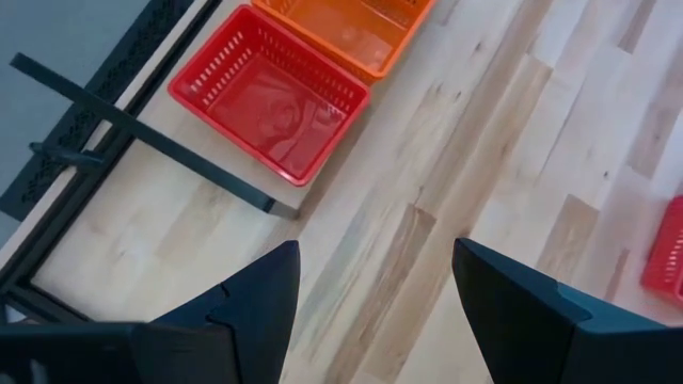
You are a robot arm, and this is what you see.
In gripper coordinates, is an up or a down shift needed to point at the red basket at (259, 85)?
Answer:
Up
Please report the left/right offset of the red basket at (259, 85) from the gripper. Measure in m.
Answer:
Left 0.104m
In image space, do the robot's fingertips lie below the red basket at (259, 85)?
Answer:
Yes
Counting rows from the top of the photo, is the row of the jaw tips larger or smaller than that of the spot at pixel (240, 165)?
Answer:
Larger
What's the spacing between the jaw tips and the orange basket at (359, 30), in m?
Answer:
0.357m
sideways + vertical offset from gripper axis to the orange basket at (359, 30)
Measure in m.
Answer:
Right 0.005m / up 0.099m
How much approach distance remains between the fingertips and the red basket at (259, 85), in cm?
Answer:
29.9cm
